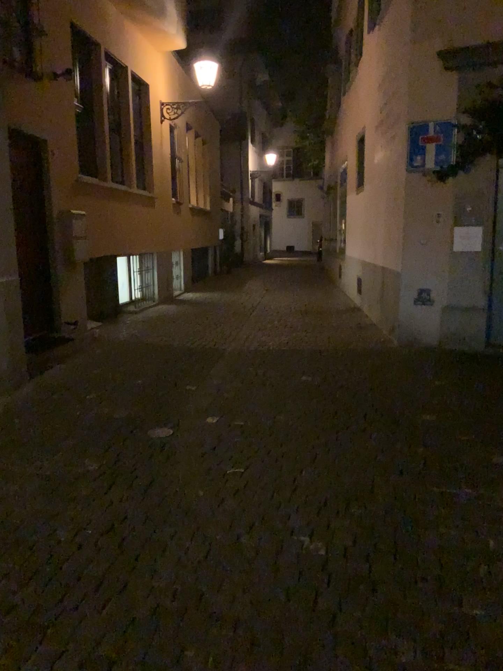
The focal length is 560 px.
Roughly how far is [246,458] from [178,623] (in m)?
1.57

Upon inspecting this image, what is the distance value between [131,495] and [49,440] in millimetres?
1014

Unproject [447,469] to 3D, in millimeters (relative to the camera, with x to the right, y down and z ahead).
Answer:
(1227, 875, 3461)

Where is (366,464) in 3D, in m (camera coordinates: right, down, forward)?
(0.75, 0.87, 3.57)

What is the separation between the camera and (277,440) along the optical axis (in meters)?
3.99

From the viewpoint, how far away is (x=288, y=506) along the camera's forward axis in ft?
10.1

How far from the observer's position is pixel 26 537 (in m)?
2.71

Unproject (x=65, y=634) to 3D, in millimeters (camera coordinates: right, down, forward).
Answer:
(-694, 1148, 2092)

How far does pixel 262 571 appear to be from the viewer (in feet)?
8.25

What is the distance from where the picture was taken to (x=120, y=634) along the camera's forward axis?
210 cm

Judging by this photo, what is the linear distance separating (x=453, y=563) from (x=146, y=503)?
1602 millimetres

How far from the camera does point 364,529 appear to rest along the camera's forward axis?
284 centimetres

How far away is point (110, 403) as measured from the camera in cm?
469

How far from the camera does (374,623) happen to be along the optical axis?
2.19 metres

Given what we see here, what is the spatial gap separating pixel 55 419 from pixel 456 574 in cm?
303

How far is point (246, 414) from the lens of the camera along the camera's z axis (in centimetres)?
453
